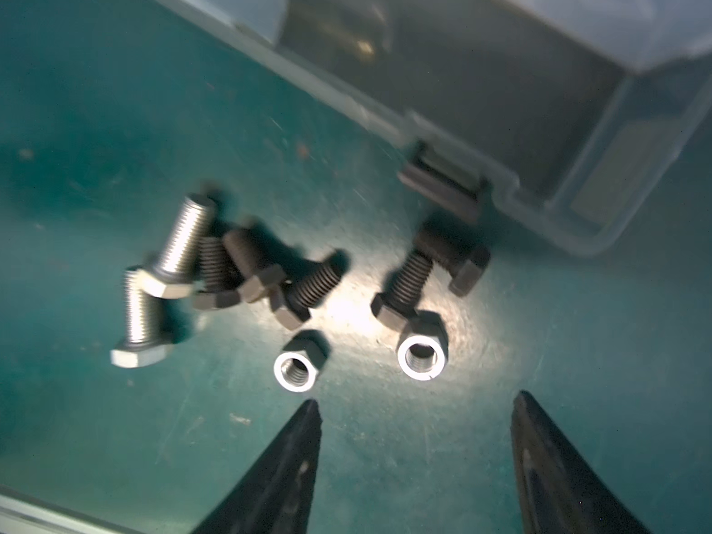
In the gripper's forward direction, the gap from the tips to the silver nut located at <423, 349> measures 5.7 centimetres.
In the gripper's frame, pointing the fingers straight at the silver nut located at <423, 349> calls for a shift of 1.0 centimetres right and 2.4 centimetres down.
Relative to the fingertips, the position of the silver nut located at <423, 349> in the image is higher.
